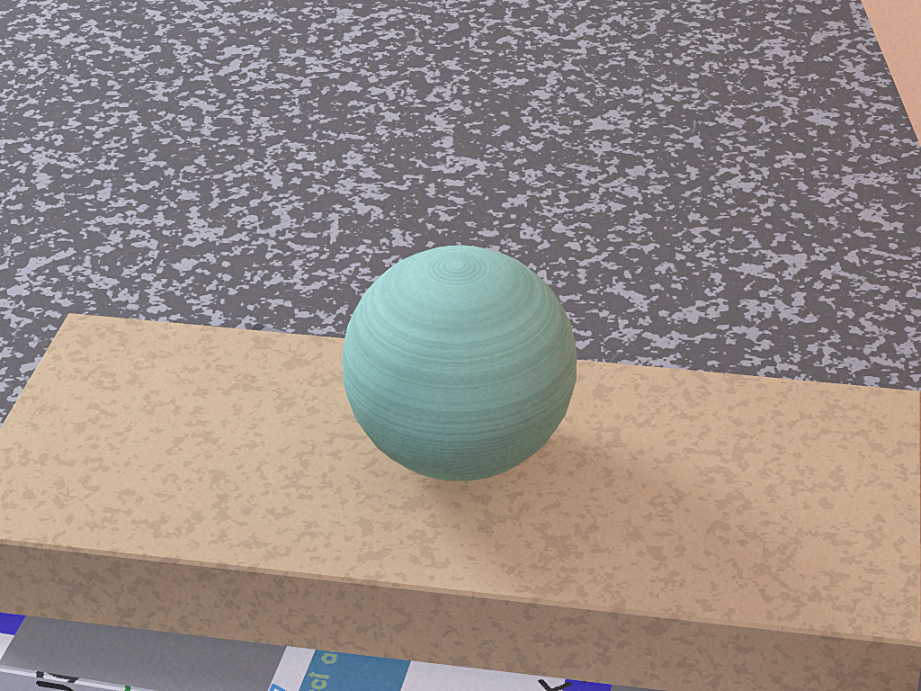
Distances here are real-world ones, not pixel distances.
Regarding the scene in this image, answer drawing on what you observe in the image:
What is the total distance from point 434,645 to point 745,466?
86mm

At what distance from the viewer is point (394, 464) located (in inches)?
18.59

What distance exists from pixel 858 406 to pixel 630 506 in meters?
0.069

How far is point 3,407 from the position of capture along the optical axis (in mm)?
646

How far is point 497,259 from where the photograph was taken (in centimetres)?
44.8

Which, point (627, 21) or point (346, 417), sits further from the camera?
point (627, 21)

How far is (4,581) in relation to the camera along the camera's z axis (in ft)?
1.511

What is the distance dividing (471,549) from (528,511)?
0.060 feet

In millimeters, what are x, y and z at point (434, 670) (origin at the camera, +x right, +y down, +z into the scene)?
(-6, 74, 450)

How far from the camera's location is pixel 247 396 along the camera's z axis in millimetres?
495

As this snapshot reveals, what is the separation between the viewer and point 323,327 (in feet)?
2.226

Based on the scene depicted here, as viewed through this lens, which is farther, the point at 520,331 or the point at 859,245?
the point at 859,245

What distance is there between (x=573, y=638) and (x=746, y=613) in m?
0.039

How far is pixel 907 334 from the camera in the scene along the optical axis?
668 mm

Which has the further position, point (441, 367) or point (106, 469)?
point (106, 469)

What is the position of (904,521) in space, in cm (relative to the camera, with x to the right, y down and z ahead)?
(10.2, 4.0, 45.2)

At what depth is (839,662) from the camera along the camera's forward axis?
1.402 ft
